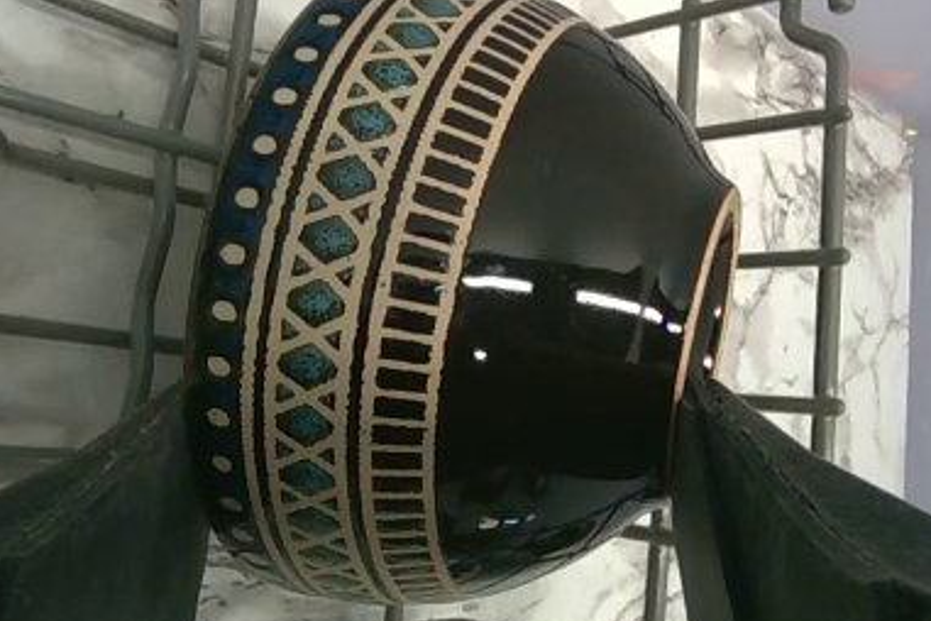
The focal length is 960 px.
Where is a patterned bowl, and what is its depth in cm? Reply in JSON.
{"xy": [470, 243], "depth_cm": 11.6}
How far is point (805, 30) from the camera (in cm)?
20.3
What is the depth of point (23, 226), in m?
0.17
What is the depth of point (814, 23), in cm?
42.1
